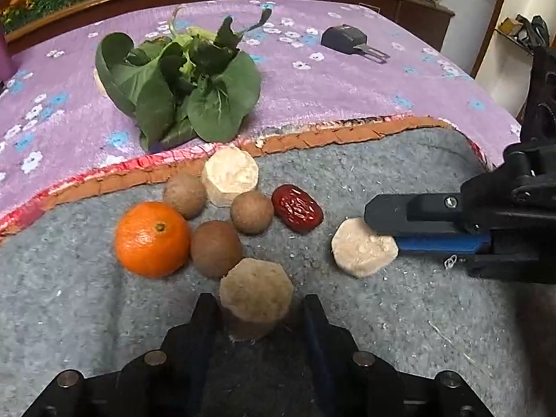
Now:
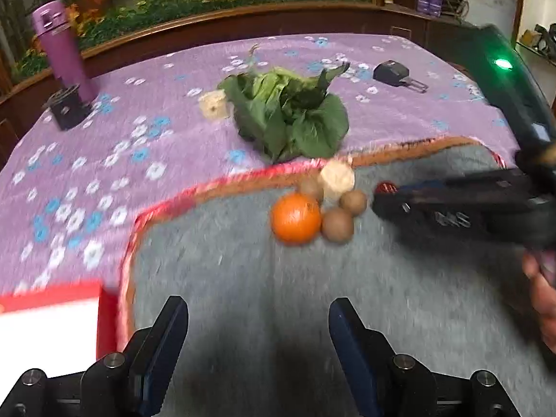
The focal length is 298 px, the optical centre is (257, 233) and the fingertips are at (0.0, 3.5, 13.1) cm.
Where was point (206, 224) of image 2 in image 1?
[50, 242]
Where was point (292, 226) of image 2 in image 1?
[136, 253]
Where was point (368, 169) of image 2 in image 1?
[285, 158]
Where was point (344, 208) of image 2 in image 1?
[235, 221]
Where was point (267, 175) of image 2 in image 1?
[129, 171]
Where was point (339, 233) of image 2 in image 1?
[216, 262]
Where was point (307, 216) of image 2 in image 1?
[158, 239]
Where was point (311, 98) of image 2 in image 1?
[213, 58]
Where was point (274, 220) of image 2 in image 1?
[117, 243]
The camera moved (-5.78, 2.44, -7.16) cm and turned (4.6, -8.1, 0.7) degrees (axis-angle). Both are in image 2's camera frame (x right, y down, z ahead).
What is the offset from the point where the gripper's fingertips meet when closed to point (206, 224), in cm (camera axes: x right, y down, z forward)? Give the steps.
Match in image 1: (50, 242)
Lens distortion: too large to triangulate
Estimated depth ~ 22.6 cm
Right of the camera = (x - centre x) * depth / focal length = (206 - 257) * 22.6 / 298 = -3.9 cm
Down from the camera = (y - centre y) * depth / focal length = (224 - 233) * 22.6 / 298 = -0.7 cm
From the fingertips = (right, down, depth) - fingertips = (-3.9, -0.7, 22.6) - (0.0, 3.5, 13.1) = (-3.9, -4.2, 9.5) cm
Would the fingertips close on that exact spot? no
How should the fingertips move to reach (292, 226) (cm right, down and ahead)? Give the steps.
Match in image 1: (136, 253)
Lens distortion: small
Corrected for the turn = (136, 253) rotated by (-4.6, 8.1, -0.7) degrees = (182, 277)
Shift in x = 182 - 292 = -110 px
Pixels from centre = 182 - 257 = -75 px
Depth = (focal length * move right - pixels from centre * move ahead) / shift = (298 * (-5.78) - (-75) * (-7.16)) / (-110) = (-1722.44 - 537) / (-110) = -2259.44 / (-110) = 20.5 cm
Right of the camera = (x - centre x) * depth / focal length = (292 - 257) * 20.5 / 298 = 2.4 cm
Down from the camera = (y - centre y) * depth / focal length = (226 - 233) * 20.5 / 298 = -0.5 cm
From the fingertips = (right, down, depth) - fingertips = (2.4, -0.5, 20.5) - (0.0, 3.5, 13.1) = (2.4, -4.0, 7.4) cm
Would the fingertips close on that exact spot? no
